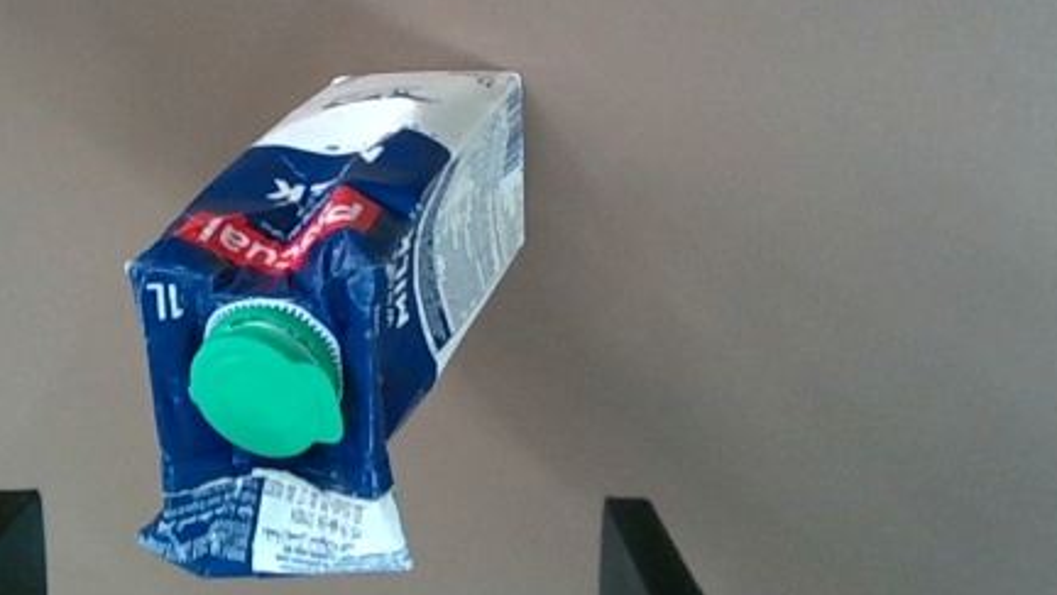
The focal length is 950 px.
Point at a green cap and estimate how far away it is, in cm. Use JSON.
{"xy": [267, 366], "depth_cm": 18.8}
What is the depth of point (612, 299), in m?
0.374
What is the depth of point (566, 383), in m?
0.392
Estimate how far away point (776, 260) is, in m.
0.354
